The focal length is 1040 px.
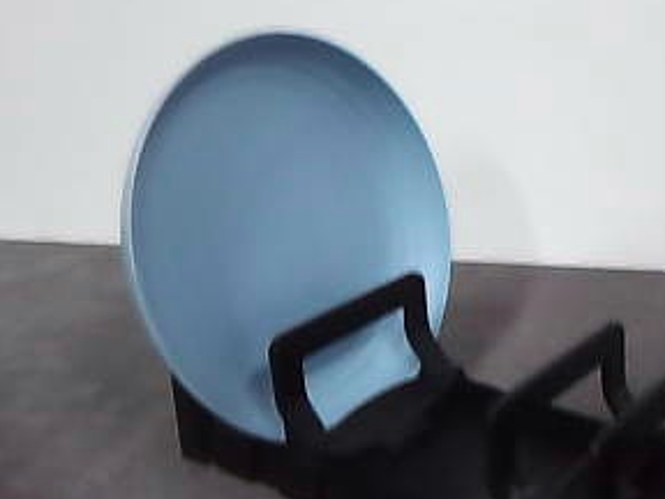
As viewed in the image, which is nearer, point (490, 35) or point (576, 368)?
point (576, 368)

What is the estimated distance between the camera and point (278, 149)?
1.754ft

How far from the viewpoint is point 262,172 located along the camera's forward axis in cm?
52.9

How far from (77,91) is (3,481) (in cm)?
38.5

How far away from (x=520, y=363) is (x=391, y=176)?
0.448 feet

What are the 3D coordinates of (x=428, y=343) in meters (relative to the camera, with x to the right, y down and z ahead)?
(0.050, 0.049, 0.550)

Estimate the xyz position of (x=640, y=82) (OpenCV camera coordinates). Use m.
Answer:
(0.209, -0.115, 0.694)

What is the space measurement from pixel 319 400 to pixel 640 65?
13.42 inches

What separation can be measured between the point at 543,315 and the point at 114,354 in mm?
268

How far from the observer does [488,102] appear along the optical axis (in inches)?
28.90

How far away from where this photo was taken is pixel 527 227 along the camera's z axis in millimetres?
753

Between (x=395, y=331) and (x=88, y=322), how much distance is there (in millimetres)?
250

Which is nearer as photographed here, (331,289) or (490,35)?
(331,289)

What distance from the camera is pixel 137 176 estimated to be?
18.26 inches

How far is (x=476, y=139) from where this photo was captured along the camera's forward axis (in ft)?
2.44

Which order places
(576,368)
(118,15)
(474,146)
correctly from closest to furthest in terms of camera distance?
(576,368) < (474,146) < (118,15)

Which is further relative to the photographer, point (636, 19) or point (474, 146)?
point (474, 146)

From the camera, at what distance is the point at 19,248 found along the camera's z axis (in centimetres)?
86.8

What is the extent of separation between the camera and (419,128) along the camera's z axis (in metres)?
0.56

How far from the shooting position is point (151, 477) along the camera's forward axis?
52.4 cm

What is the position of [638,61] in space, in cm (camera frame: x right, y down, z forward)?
(20.6, -12.9, 69.1)

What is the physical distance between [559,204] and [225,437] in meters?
0.33

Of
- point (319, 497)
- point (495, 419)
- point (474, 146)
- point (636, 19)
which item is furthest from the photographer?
point (474, 146)
